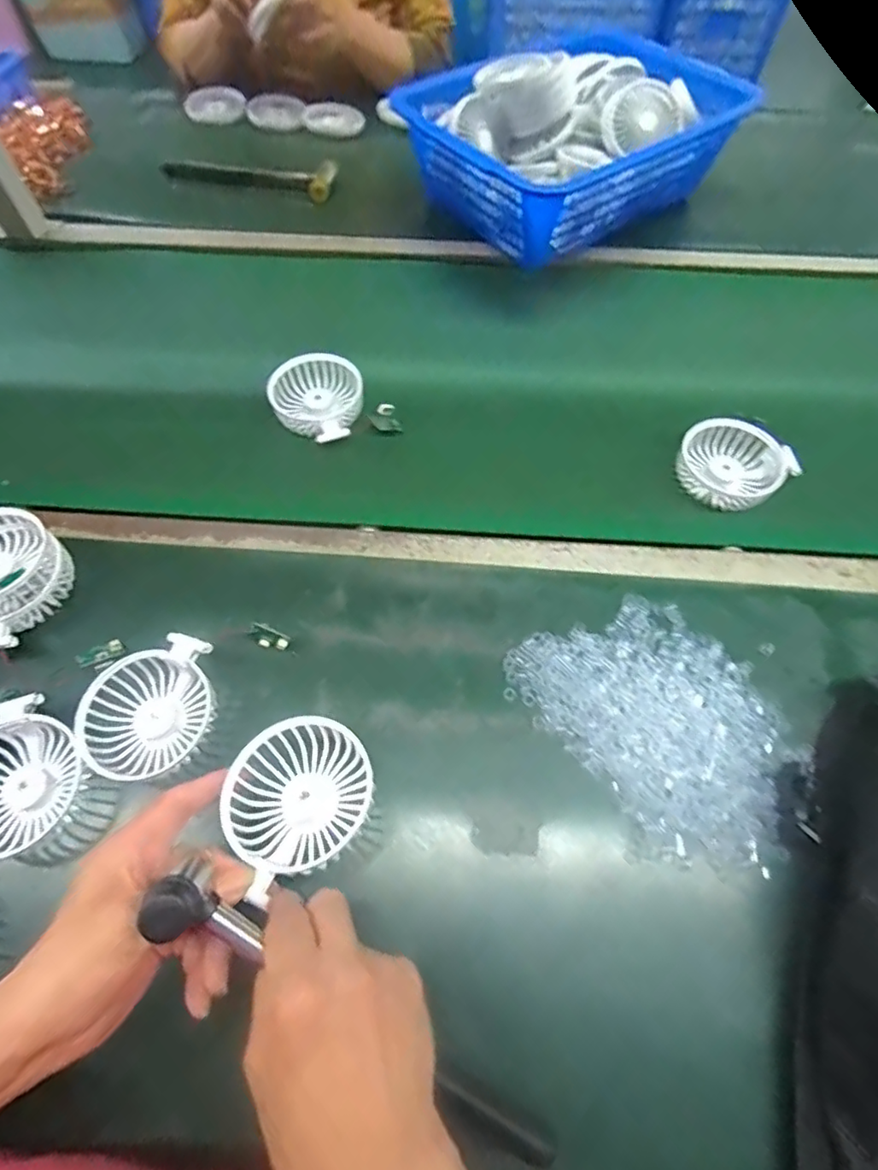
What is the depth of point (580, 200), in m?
0.626
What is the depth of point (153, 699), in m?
0.394
